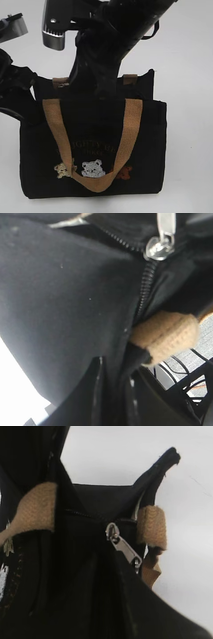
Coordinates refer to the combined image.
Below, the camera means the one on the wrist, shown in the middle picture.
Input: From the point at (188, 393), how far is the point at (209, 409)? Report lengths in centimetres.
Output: Approximately 7.1cm.
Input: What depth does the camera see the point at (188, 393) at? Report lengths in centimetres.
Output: About 55.8cm from the camera.
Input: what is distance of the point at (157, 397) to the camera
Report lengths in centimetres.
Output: Depth: 8.8cm.
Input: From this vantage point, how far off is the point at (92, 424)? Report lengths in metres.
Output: 0.074m, roughly.
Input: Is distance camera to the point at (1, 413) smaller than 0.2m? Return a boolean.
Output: False
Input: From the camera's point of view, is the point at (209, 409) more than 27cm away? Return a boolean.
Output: True
